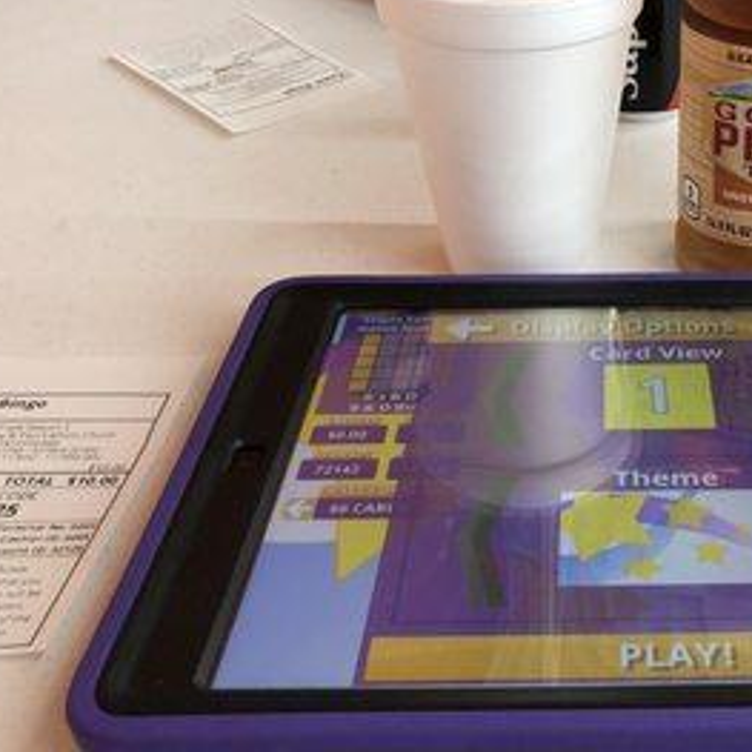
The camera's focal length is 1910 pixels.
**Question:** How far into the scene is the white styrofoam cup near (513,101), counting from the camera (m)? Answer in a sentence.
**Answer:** It's about 0.640 m away.

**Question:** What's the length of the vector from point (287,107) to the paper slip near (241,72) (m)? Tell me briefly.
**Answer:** 0.043 m or so.

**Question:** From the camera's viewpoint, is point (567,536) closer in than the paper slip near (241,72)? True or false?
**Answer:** true

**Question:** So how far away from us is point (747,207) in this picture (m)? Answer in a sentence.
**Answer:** I'd estimate 0.648 m.

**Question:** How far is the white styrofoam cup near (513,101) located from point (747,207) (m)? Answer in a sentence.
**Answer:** It's about 0.087 m.

